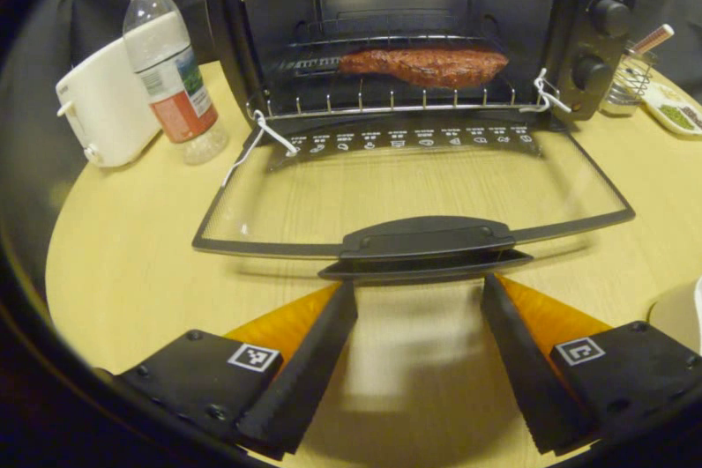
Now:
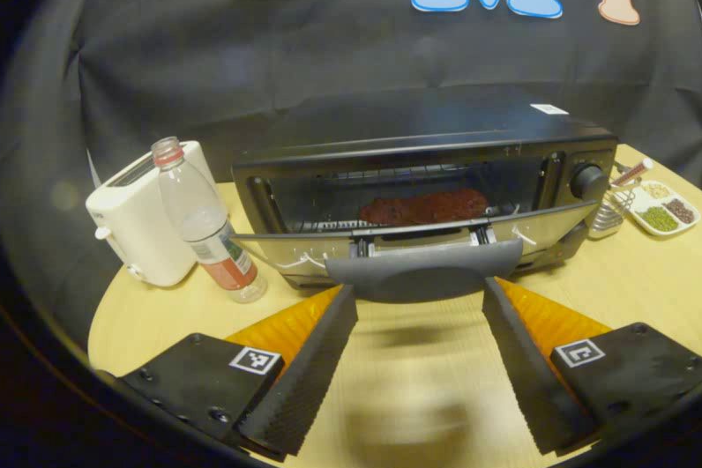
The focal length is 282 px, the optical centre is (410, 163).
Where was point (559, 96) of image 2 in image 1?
hidden
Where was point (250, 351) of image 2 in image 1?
on the gripper
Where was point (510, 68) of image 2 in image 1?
out of view
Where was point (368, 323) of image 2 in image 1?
[342, 188]
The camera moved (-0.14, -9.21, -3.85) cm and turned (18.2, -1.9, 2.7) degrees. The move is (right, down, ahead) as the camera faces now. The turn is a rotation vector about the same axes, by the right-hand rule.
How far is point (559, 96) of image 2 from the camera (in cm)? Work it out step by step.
In image 1: hidden, so can't triangulate
Depth ~ 62.3 cm
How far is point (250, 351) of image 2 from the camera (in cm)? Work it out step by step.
In image 1: it moves with the camera, so can't triangulate
Depth ~ 6.3 cm
